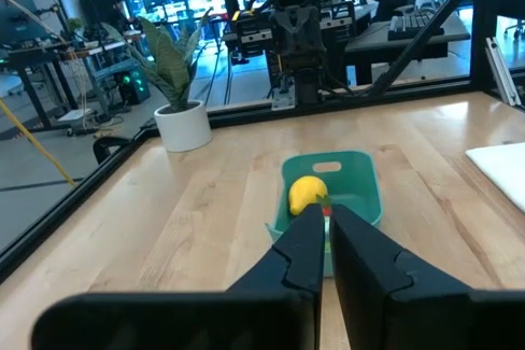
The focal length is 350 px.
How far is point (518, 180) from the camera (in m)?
0.39
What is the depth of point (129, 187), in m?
0.54
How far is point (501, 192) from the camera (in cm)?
38.6
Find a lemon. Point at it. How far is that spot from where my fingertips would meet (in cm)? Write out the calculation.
Where the fingertips would meet: at (328, 222), depth ≈ 11.0 cm
Lemon: at (309, 186), depth ≈ 39.2 cm
Forward = object depth − fingertip depth = 39.2 − 11.0 = 28.2 cm
Right of the fingertips ≈ 0.4 cm
Down from the fingertips ≈ 0.9 cm
Distance = √(forward² + right² + down²) = √(28.2² + 0.4² + 0.9²) = 28.2 cm
